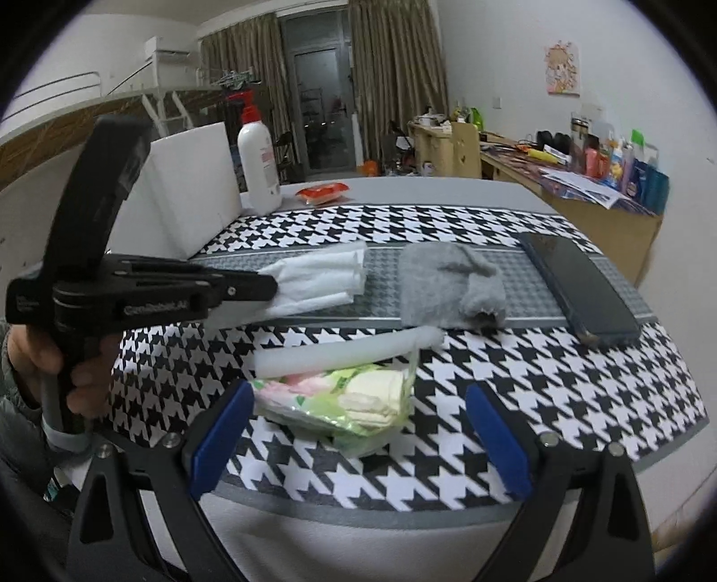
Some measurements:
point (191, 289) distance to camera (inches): 4.5
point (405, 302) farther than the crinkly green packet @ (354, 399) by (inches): 2.8
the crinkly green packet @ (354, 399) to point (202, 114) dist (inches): 175.0
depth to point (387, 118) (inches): 115.5
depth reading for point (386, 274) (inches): 9.2
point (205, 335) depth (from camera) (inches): 7.6
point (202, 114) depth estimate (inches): 108.5
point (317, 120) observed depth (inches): 125.1
